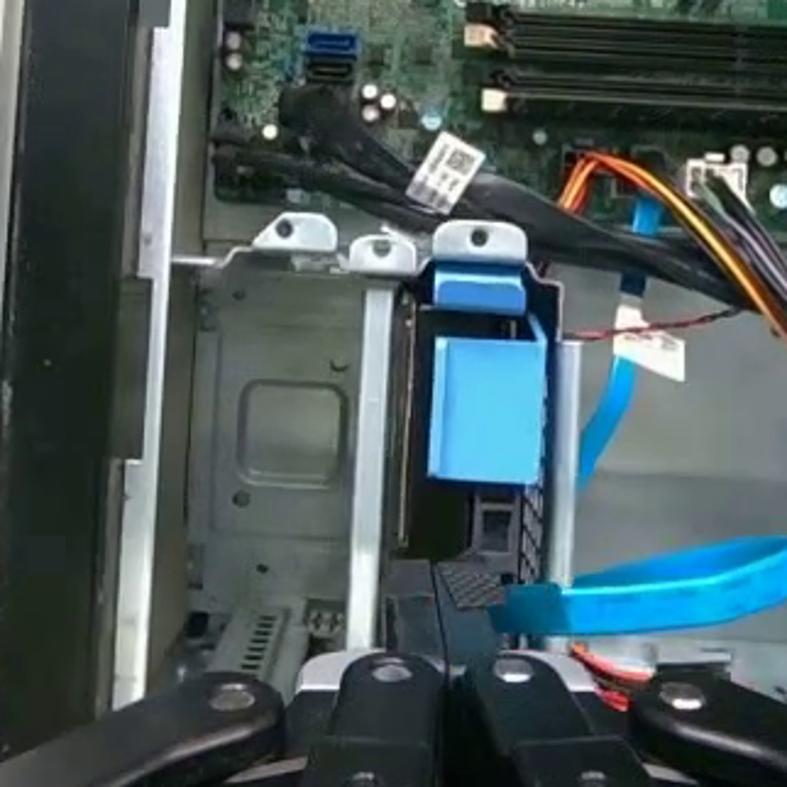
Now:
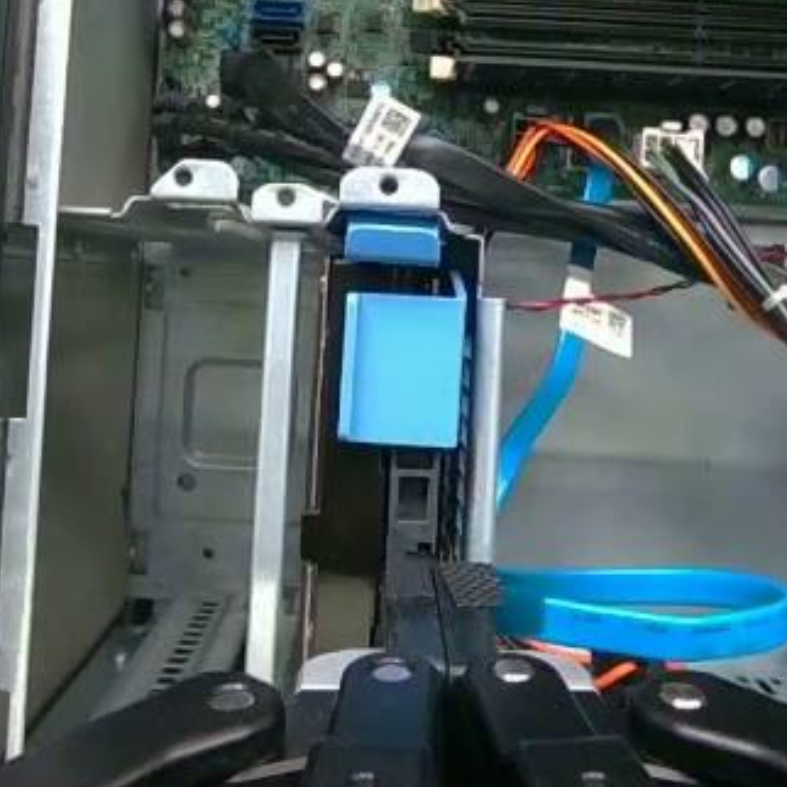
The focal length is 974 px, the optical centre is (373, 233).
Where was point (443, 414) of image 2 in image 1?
[525, 453]
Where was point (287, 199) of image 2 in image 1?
[382, 250]
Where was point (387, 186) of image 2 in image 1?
[477, 239]
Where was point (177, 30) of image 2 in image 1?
[234, 63]
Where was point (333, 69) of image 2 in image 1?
[386, 101]
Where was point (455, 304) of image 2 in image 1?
[536, 348]
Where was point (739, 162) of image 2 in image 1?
[779, 191]
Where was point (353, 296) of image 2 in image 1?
[441, 342]
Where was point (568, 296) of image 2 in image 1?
[620, 325]
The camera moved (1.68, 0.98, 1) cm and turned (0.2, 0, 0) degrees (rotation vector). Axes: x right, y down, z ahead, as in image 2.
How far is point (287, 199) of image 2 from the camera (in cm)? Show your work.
Same point in image 1: (382, 250)
Lens distortion: small
Corrected for the turn = (382, 250) rotated by (-0.2, 0, 0) degrees = (382, 253)
Disparity in x = 382 - 287 = 95 px
Pixels from centre = 382 - 373 = 9 px
Depth = (focal length * move right - pixels from centre * move ahead) / disparity = (974 * 1.68 - 9 * 1) / 95 = (1636.32 - 9) / 95 = 1627.32 / 95 = 17.1 cm
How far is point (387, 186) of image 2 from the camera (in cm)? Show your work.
Same point in image 1: (477, 239)
Lens distortion: small
Corrected for the turn = (477, 239) rotated by (-0.2, 0, 0) degrees = (477, 242)
Disparity in x = 477 - 387 = 90 px
Pixels from centre = 477 - 373 = 104 px
Depth = (focal length * move right - pixels from centre * move ahead) / disparity = (974 * 1.68 - 104 * 1) / 90 = (1636.32 - 104) / 90 = 1532.32 / 90 = 17.0 cm
